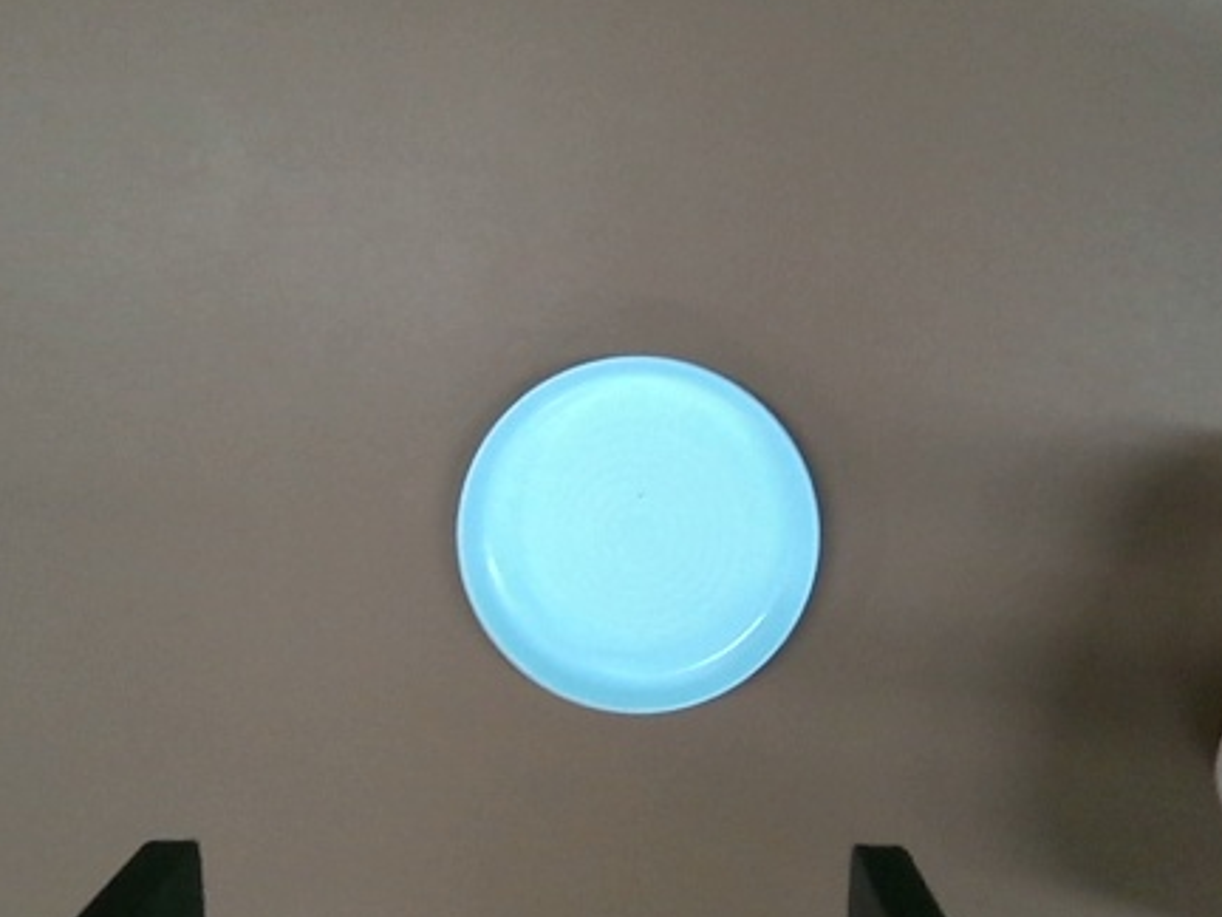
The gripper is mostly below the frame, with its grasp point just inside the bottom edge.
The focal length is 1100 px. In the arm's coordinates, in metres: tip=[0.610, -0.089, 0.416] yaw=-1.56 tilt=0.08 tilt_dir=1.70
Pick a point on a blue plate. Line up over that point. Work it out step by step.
Blue plate: pixel (637, 533)
Spot straight below the gripper: (638, 533)
Gap right in the image: about -0.001 m
Gap up in the image: about 0.000 m
Image right, in the arm's axes = (cos(yaw), sin(yaw)) = (cos(-1.56), sin(-1.56)) = (0.011, -1.000)
Image up, in the arm's axes = (-sin(yaw), cos(yaw)) = (1.000, 0.011)
Move = gap right * image right + gap up * image up = -0.001 * (0.011, -1.000) + 0.000 * (1.000, 0.011) = (0.000, 0.001) m
Goal = tip + move = (0.610, -0.089) + (0.000, 0.001) = (0.610, -0.088) m
Length of the move = sqrt(0.000^2 + 0.001^2) = 0.001 m
Lined up before moving (within 0.02 m)? 0.001 < 0.02, so yes
